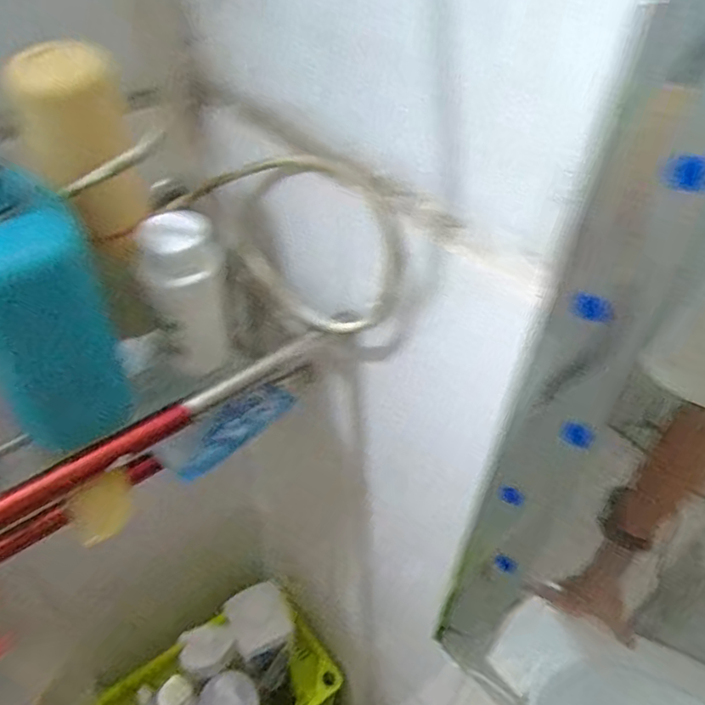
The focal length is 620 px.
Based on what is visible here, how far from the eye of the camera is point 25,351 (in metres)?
0.464

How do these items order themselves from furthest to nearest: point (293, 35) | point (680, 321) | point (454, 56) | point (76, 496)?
point (680, 321)
point (76, 496)
point (293, 35)
point (454, 56)

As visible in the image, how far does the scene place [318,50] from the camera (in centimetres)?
38.0

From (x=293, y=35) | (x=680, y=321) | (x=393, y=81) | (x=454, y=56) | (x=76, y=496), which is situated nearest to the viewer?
(x=454, y=56)

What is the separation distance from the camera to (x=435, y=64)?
0.327m

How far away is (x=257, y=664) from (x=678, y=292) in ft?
2.367

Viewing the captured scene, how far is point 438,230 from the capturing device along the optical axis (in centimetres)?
36.4

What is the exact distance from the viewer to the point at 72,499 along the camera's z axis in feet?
1.530

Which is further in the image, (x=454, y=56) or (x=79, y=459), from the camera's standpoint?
(x=79, y=459)

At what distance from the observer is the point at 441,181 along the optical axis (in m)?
0.354

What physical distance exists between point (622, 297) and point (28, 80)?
0.628 m

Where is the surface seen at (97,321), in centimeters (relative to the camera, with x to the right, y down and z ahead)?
(-20.0, -2.4, 48.1)

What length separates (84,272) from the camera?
17.32 inches

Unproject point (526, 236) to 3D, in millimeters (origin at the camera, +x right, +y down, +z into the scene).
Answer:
(89, -59, 320)

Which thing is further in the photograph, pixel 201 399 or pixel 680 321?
pixel 680 321

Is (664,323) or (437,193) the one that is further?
(664,323)

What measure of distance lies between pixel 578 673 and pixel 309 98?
0.901 m

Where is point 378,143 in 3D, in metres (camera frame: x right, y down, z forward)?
(0.015, -0.125, 0.373)

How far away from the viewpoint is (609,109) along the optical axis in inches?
9.84

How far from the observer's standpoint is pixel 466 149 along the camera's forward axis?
1.095ft

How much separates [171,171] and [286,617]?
59.4 centimetres

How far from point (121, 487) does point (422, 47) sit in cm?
38.1

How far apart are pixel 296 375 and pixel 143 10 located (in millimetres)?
301
